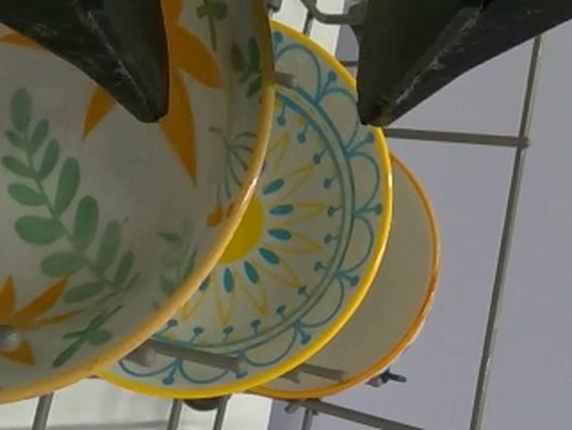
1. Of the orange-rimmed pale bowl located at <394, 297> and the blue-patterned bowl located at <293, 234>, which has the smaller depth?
The blue-patterned bowl
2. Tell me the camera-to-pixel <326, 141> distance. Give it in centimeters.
About 21.9 centimeters
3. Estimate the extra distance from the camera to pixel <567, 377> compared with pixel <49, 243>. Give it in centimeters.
About 29.1 centimeters
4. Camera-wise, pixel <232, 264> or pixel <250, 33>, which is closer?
Pixel <250, 33>
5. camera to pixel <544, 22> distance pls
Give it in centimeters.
About 9.1 centimeters
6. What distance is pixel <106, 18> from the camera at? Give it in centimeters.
About 8.5 centimeters
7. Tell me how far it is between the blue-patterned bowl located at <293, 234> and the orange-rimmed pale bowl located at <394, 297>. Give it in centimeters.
About 6.4 centimeters
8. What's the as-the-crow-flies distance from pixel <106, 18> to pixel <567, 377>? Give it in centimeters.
About 44.4 centimeters
